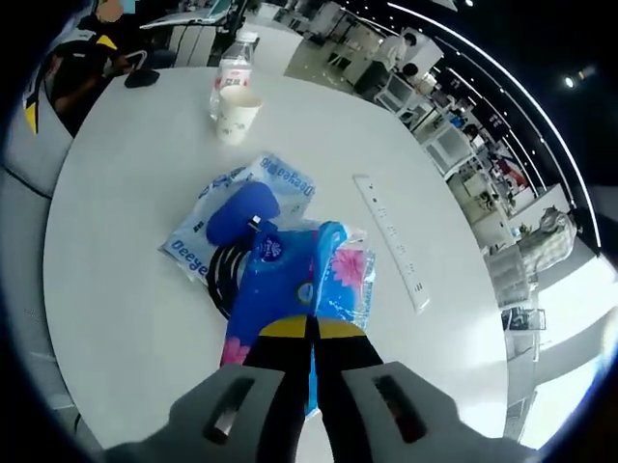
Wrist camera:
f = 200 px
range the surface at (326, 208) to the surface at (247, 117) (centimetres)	19.1
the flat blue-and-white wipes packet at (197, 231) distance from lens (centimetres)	20.9
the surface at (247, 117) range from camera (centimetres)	25.7
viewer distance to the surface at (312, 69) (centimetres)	294.9
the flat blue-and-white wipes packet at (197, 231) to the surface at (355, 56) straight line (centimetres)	476.4
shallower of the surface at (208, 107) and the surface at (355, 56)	surface at (208, 107)
